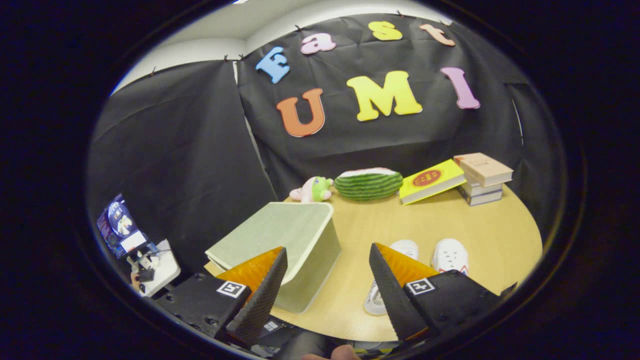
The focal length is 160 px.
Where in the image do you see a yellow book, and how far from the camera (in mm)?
(431,181), 517 mm

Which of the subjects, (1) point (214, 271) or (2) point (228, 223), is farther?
(2) point (228, 223)

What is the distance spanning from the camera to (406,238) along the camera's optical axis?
394 mm

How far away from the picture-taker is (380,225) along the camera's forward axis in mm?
495

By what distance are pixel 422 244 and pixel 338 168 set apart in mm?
675

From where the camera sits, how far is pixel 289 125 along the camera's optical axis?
35.82 inches

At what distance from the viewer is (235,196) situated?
94.6cm

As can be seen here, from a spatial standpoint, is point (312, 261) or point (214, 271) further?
point (214, 271)

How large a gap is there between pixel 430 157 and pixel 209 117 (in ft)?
4.378

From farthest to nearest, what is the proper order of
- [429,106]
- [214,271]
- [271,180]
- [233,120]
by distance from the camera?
[271,180], [233,120], [429,106], [214,271]

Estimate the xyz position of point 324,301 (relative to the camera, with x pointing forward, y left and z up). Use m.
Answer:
(0.262, 0.001, -0.308)

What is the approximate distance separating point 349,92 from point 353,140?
310 mm

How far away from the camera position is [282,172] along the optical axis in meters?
1.082

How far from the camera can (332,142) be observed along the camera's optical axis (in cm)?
87.1

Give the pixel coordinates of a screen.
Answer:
(120, 227)

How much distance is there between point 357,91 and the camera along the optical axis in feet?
2.285

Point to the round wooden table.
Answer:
(450, 220)

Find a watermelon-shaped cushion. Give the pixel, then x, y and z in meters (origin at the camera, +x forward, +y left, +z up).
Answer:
(368, 184), at (0.614, -0.170, -0.010)

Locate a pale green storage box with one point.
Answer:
(288, 240)

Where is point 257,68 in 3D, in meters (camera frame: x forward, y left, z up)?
(0.779, 0.481, 0.927)

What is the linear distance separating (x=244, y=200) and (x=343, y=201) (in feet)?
2.229

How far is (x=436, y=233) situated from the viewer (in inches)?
14.00
